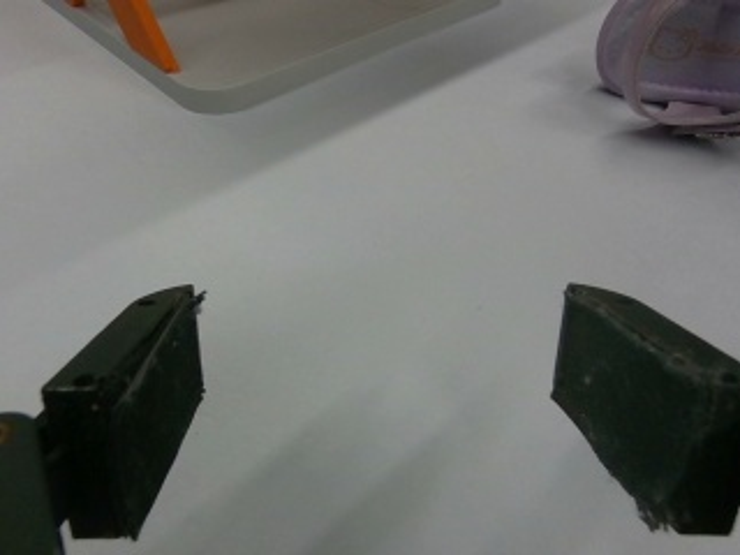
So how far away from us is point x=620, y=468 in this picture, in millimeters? 79 mm.
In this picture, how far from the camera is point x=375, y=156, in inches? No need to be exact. 9 in.
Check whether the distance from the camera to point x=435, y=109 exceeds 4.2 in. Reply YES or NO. YES.
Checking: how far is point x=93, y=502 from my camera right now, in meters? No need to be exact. 0.06 m.
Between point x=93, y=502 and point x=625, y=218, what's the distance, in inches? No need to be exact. 8 in.
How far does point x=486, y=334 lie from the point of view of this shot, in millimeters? 158 mm.
